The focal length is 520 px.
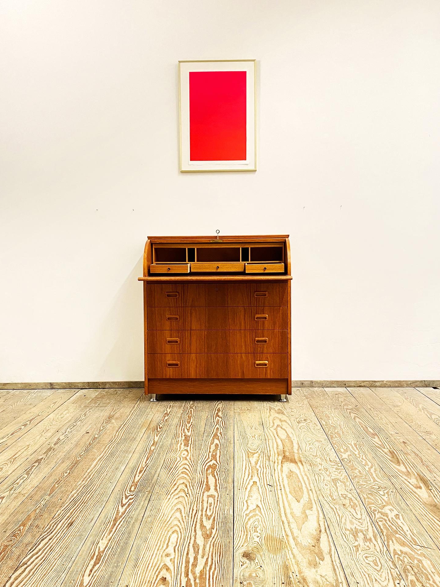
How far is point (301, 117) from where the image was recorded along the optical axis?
10.8 feet

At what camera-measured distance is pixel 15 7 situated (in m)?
3.29

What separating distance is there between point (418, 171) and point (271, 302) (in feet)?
4.32

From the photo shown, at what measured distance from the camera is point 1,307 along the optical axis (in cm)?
341

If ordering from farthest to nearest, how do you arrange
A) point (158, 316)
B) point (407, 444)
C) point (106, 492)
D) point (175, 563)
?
point (158, 316) → point (407, 444) → point (106, 492) → point (175, 563)

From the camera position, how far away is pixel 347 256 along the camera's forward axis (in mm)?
3362

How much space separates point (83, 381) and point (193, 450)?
4.63 feet

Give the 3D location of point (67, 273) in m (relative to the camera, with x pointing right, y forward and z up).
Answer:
(-1.00, 3.39, 0.13)

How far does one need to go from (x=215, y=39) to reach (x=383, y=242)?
5.49 feet

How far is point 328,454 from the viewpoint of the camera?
2213 mm

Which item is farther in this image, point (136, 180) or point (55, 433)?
point (136, 180)

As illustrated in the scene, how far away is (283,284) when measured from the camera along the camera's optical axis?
9.90 ft

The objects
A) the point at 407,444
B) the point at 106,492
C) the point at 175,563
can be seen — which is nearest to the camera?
the point at 175,563

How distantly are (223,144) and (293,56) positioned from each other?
695 millimetres

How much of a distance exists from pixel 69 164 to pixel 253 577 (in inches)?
109

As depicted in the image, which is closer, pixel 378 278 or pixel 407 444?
pixel 407 444

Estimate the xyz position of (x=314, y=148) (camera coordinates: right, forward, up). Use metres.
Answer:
(0.61, 3.32, 0.93)

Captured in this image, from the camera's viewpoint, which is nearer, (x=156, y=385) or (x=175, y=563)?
(x=175, y=563)

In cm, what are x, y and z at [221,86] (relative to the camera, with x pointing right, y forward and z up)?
(1, 328, 131)

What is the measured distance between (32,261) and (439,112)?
279 cm

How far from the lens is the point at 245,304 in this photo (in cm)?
302

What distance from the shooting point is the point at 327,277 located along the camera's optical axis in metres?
3.37

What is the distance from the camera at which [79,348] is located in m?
3.42
